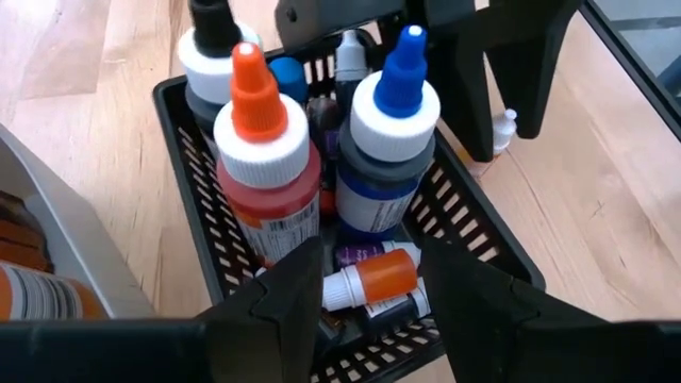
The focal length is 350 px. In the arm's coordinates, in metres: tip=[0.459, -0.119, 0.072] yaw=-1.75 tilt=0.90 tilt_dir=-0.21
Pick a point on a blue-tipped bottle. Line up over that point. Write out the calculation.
Blue-tipped bottle: at (387, 138)
Spot straight below the gripper: (363, 291)
Error right in the image ≈ 0.002 m
Error up in the image ≈ 0.027 m
Image right, in the arm's axes = (cos(yaw), sin(yaw)) = (cos(-1.75), sin(-1.75)) = (-0.178, -0.984)
Image up, in the arm's axes = (-sin(yaw), cos(yaw)) = (0.984, -0.178)
Move = error right × image right + error up × image up = 0.002 × (-0.178, -0.984) + 0.027 × (0.984, -0.178) = (0.026, -0.007) m
Goal = tip + move = (0.459, -0.119) + (0.026, -0.007) = (0.485, -0.126) m
Distance to move = √(0.026² + (-0.007)²) = 0.027 m
Already lined up (within 0.02 m)? 0.027 ≥ 0.02, so no
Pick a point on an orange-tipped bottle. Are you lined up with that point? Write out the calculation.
Orange-tipped bottle: at (261, 160)
Spot straight below the gripper: (363, 291)
Error right in the image ≈ -0.034 m
Error up in the image ≈ 0.016 m
Image right, in the arm's axes = (cos(yaw), sin(yaw)) = (cos(-1.75), sin(-1.75)) = (-0.178, -0.984)
Image up, in the arm's axes = (-sin(yaw), cos(yaw)) = (0.984, -0.178)
Move = error right × image right + error up × image up = -0.034 × (-0.178, -0.984) + 0.016 × (0.984, -0.178) = (0.022, 0.031) m
Goal = tip + move = (0.459, -0.119) + (0.022, 0.031) = (0.481, -0.088) m
Distance to move = √(0.022² + 0.031²) = 0.038 m
Lined up (within 0.02 m)? 0.038 ≥ 0.02, so no
